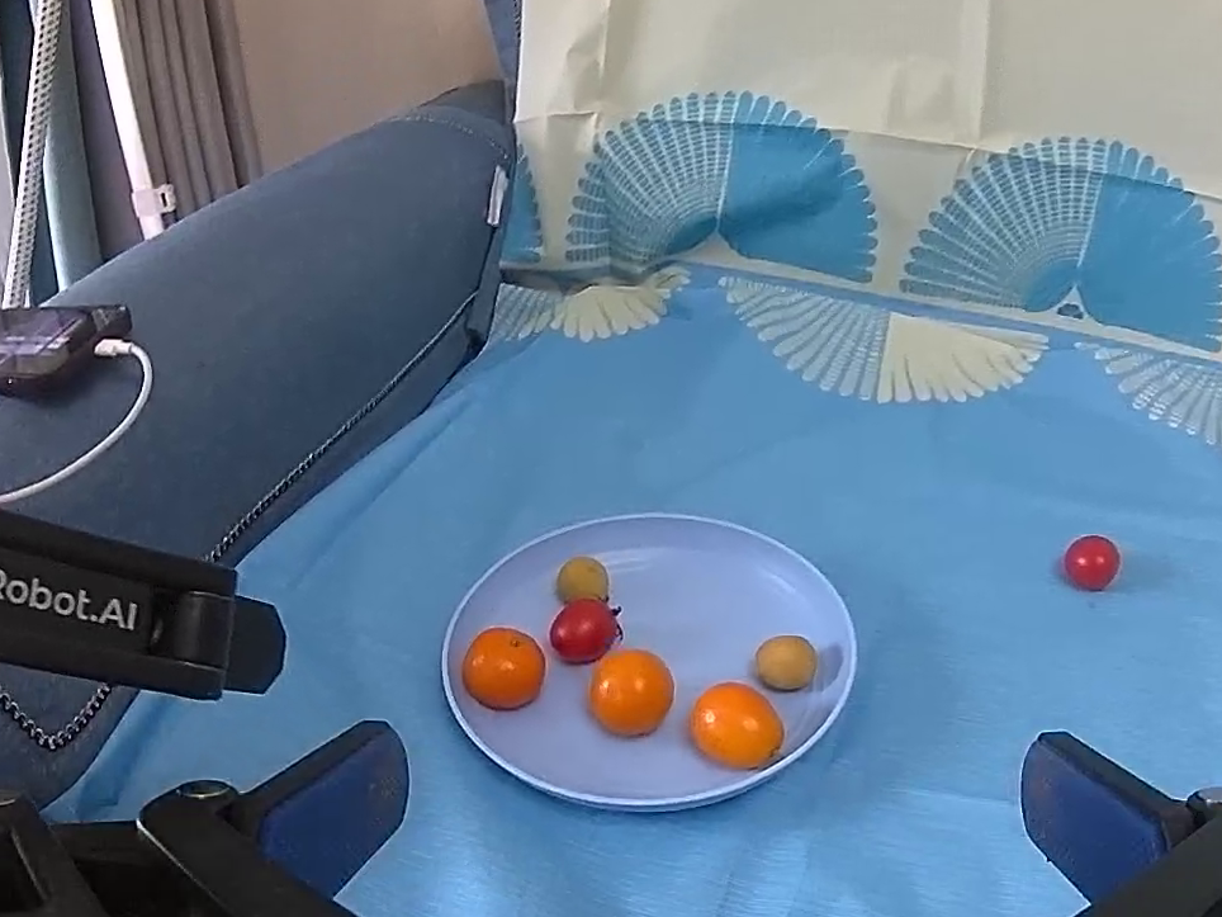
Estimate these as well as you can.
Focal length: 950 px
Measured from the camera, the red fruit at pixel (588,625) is 17.8 inches away.
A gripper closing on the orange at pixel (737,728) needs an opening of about 1.6 inches.
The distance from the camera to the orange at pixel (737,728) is 15.7 inches.
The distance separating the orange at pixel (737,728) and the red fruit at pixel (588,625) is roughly 3.8 inches.
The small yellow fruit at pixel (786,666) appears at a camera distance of 17.3 inches.
